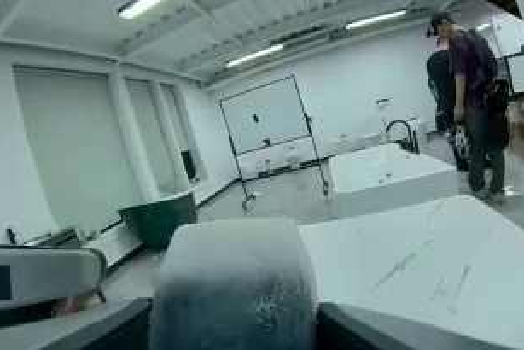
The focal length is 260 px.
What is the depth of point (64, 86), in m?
2.879
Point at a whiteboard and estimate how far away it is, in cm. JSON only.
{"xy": [263, 116], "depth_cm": 376.0}
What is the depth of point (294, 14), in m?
4.015
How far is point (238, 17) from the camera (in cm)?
368.4
